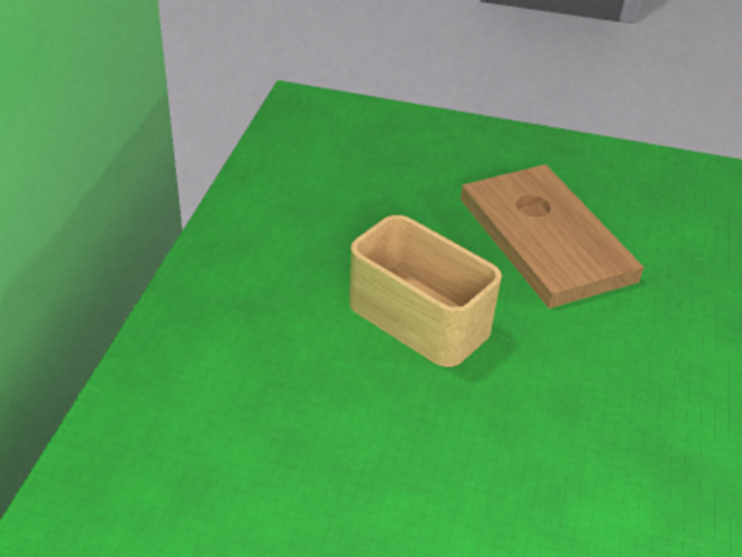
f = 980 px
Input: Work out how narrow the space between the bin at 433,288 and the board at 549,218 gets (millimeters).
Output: 63
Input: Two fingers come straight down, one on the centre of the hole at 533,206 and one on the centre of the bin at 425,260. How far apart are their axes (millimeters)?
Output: 187
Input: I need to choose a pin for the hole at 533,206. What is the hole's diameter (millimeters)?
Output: 35
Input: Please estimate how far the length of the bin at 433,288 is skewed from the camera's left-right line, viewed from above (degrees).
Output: 40
